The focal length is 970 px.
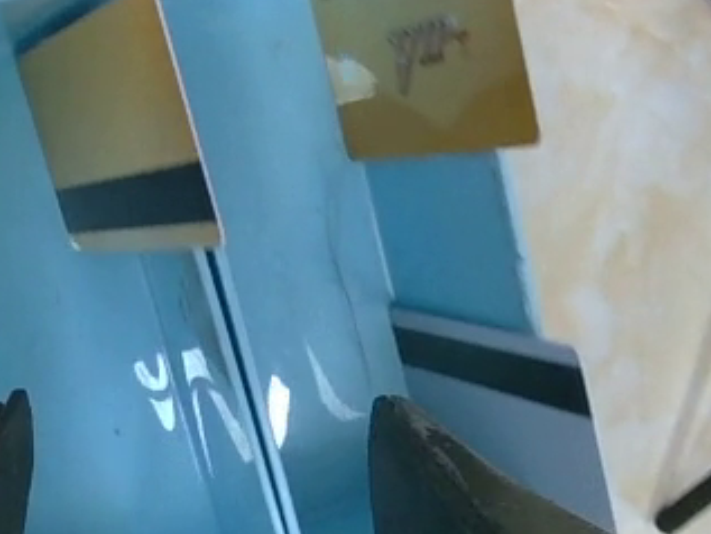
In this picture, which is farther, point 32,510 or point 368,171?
point 368,171

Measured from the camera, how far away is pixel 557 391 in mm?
237

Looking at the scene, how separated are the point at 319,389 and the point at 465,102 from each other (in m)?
0.10

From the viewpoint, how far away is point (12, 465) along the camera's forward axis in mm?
123

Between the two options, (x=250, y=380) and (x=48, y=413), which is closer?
(x=250, y=380)

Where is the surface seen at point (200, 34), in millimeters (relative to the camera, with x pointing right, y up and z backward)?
(-44, 65, -271)

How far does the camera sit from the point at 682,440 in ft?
1.16

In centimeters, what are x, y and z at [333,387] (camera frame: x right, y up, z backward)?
(-0.8, -3.7, -29.8)

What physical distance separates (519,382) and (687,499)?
126mm

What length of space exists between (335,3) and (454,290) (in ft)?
0.28

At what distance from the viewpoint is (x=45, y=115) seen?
246mm

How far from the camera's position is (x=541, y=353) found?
0.24m

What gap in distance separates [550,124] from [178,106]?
16.1cm

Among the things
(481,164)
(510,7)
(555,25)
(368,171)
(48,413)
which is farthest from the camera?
(555,25)

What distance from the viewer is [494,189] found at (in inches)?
9.40

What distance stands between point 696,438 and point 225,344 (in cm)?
20.7

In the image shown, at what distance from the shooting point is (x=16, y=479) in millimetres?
128

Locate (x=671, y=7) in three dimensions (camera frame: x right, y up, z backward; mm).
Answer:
(99, 83, -334)

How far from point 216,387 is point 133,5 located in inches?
3.81

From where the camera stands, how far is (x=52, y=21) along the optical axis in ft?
0.73

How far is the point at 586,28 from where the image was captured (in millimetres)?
322

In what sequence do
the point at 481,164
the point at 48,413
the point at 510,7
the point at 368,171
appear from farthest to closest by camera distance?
the point at 368,171 > the point at 48,413 > the point at 481,164 > the point at 510,7

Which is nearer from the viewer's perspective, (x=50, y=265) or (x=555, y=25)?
(x=50, y=265)
